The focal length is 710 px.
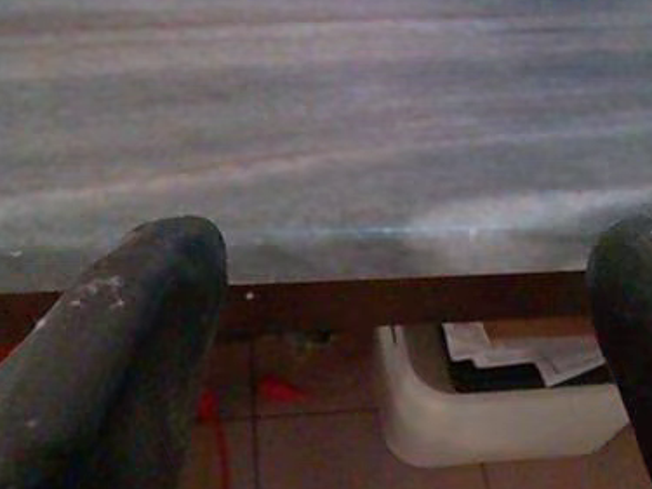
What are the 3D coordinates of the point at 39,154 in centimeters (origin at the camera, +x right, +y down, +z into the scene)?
(-6.3, -2.0, 15.9)

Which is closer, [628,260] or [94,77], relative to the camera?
[628,260]

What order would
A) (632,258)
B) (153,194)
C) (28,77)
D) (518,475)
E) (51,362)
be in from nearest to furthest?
(51,362) < (632,258) < (153,194) < (28,77) < (518,475)

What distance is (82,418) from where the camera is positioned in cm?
6.3

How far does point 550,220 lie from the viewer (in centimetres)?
15.9

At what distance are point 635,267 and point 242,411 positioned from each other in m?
0.844

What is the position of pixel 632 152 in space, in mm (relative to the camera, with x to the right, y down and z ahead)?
(79, -24, 176)

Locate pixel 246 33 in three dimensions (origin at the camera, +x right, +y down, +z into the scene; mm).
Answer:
(-22, -58, 196)

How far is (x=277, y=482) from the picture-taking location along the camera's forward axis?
2.767 feet

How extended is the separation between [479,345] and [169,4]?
524 millimetres

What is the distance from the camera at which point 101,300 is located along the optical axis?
74 mm

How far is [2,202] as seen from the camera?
0.149m

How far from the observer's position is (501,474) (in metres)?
0.875

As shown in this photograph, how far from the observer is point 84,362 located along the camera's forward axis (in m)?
0.066

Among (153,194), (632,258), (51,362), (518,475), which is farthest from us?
(518,475)

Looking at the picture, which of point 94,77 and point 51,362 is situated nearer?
point 51,362

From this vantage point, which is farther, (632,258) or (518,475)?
(518,475)

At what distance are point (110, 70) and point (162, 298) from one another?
0.119m

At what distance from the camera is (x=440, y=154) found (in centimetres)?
17.0

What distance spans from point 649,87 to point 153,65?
0.138 m

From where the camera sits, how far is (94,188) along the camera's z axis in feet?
0.504

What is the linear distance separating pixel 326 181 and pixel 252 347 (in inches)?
31.89

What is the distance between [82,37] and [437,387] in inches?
21.91
